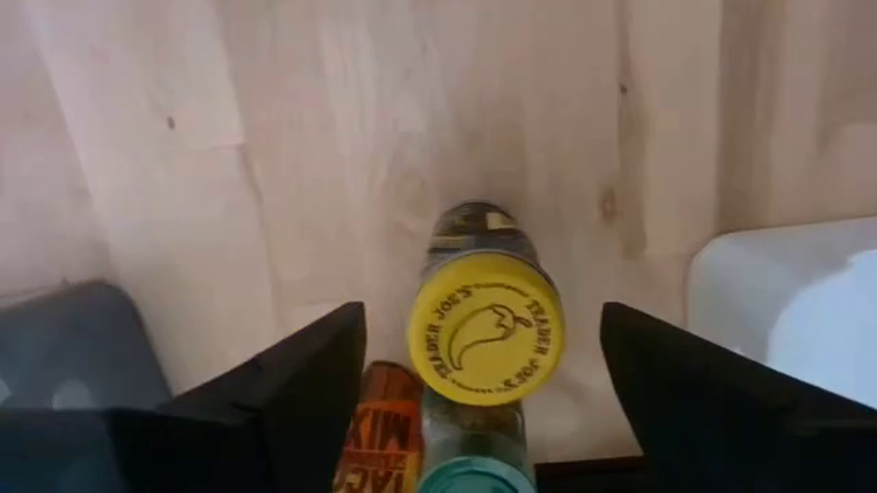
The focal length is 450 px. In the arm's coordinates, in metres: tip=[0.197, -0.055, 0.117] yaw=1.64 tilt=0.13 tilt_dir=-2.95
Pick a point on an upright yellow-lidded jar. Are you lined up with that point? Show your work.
Upright yellow-lidded jar: at (485, 329)
Where the gripper would land: (478, 302)
Offset right in the image ≈ 0.002 m
Offset up in the image ≈ -0.009 m
Image right, in the arm's axes = (cos(yaw), sin(yaw)) = (cos(1.64), sin(1.64)) = (-0.069, 0.998)
Image up, in the arm's axes = (-sin(yaw), cos(yaw)) = (-0.998, -0.069)
Move = offset right × image right + offset up × image up = 0.002 × (-0.069, 0.998) + (-0.009) × (-0.998, -0.069) = (0.009, 0.003) m
Target = tip + move = (0.197, -0.055) + (0.009, 0.003) = (0.206, -0.052) m
Distance to move = √(0.009² + 0.003²) = 0.009 m
Lined up (within 0.02 m)? 0.009 < 0.02, so yes
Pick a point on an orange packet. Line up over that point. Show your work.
Orange packet: at (391, 418)
Where the gripper would land: (478, 302)
Offset right in the image ≈ -0.038 m
Offset up in the image ≈ -0.085 m
Image right, in the arm's axes = (cos(yaw), sin(yaw)) = (cos(1.64), sin(1.64)) = (-0.069, 0.998)
Image up, in the arm's axes = (-sin(yaw), cos(yaw)) = (-0.998, -0.069)
Move = offset right × image right + offset up × image up = -0.038 × (-0.069, 0.998) + (-0.085) × (-0.998, -0.069) = (0.087, -0.032) m
Target = tip + move = (0.197, -0.055) + (0.087, -0.032) = (0.284, -0.087) m
Distance to move = √(0.087² + (-0.032)²) = 0.093 m
Lined up before moving (within 0.02 m)? 0.093 ≥ 0.02, so no
